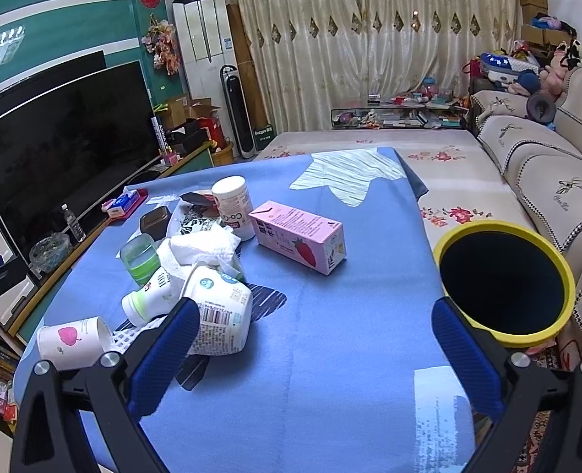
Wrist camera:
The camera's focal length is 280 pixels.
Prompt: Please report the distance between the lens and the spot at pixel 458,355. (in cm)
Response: About 8.0 centimeters.

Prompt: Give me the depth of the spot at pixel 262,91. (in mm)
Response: About 2772 millimeters.

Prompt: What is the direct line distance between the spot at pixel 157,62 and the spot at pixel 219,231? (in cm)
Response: About 255.8 centimeters.

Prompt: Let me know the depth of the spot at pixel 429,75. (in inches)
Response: About 85.4 inches.

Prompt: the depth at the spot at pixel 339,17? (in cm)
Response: About 207.7 centimeters.

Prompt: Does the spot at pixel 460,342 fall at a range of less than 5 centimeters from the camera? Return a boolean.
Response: False

